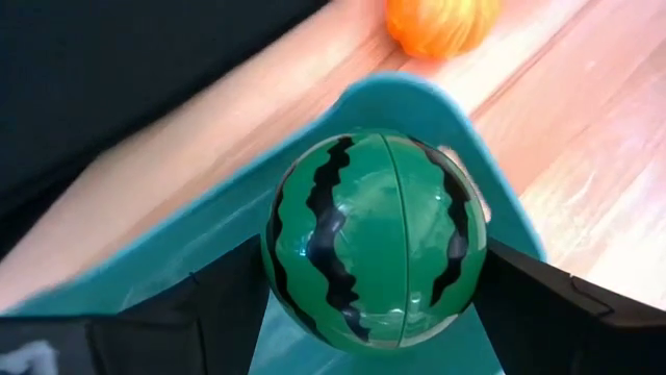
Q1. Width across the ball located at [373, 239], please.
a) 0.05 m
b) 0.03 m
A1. a) 0.05 m

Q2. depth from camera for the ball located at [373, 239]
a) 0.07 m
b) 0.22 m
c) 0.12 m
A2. a) 0.07 m

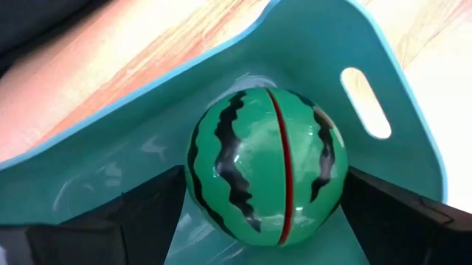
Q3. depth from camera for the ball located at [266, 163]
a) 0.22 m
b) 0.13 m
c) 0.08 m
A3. c) 0.08 m

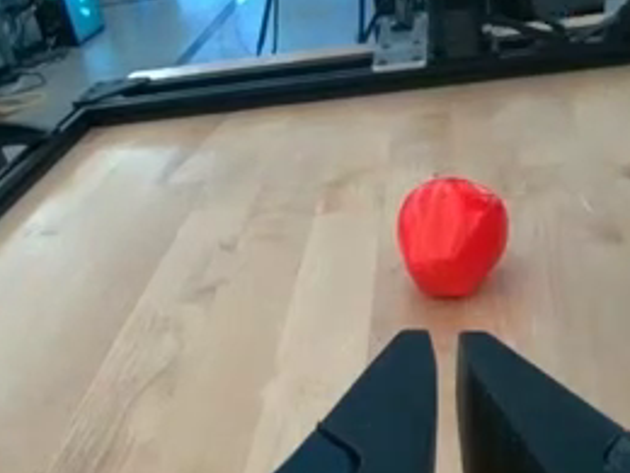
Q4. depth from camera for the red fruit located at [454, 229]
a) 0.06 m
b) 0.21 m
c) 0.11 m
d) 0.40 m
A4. d) 0.40 m

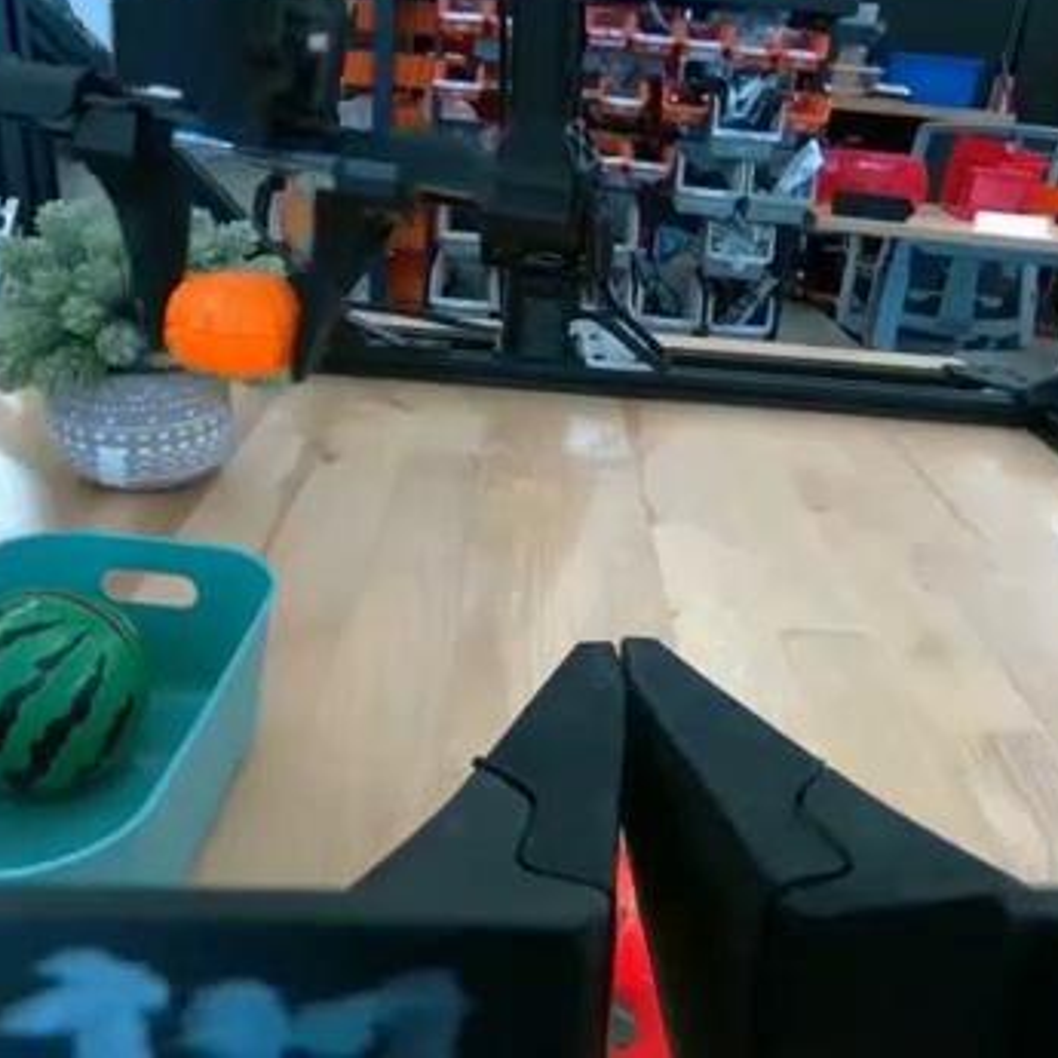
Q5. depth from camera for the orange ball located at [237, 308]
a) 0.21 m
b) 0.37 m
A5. b) 0.37 m

